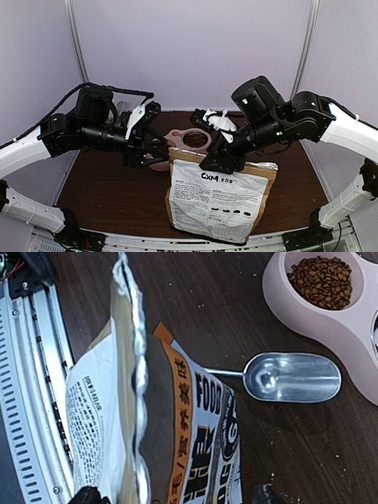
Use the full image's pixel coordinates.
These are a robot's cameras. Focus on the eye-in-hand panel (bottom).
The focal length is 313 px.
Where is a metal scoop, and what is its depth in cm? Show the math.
Location: (291, 378)
Opposite edges: (272, 352), (272, 402)
Span in the image = 402 - 352 = 50 px
Real span ≈ 5.9 cm
Depth = focal length * real span / span in the image = 313 * 5.9 / 50 = 36.9 cm
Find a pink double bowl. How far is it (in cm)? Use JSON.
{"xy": [332, 332], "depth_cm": 37.3}
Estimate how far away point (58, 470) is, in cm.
36.1
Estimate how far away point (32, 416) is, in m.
0.390
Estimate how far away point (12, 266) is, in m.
0.474
